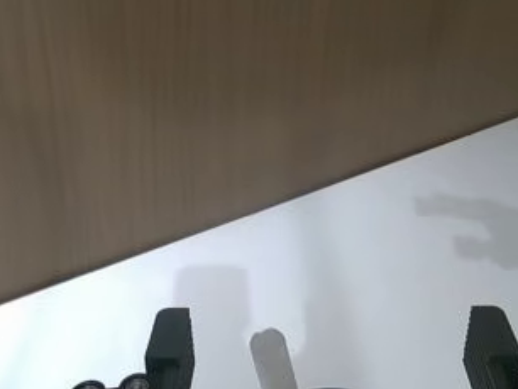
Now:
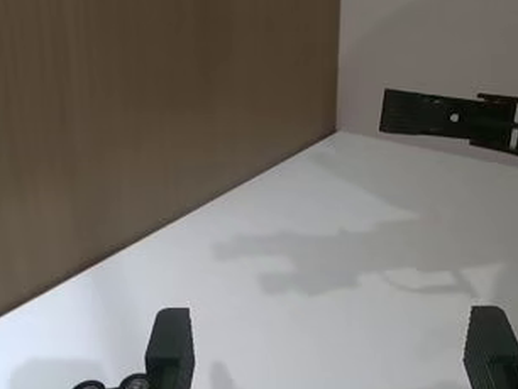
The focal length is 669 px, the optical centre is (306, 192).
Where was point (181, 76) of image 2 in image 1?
[411, 29]
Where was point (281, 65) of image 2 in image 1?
[510, 28]
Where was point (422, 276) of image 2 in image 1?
out of view
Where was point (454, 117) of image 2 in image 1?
out of view
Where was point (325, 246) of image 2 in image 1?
out of view
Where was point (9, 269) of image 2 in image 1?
[229, 187]
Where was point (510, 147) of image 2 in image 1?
out of view
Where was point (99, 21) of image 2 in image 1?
out of view
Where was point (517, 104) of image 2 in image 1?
out of view
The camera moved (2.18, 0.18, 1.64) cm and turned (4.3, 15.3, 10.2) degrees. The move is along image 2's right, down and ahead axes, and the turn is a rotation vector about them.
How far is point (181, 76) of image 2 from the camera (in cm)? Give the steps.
In image 1: (411, 29)
Lens distortion: small
With the camera's turn undone = (411, 29) rotated by (-4.3, -15.3, -10.2) degrees = (206, 82)
Shift in x = 206 - 181 = 25 px
Pixels from centre = 206 - 306 = -100 px
Depth = (focal length * move right - pixels from centre * move ahead) / shift = (669 * 2.18 - (-100) * 1.64) / 25 = (1458.42 - (-164)) / 25 = 1622.42 / 25 = 64.9 cm
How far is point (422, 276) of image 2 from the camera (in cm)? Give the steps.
In image 1: out of view, so can't triangulate
Depth ~ 58.5 cm
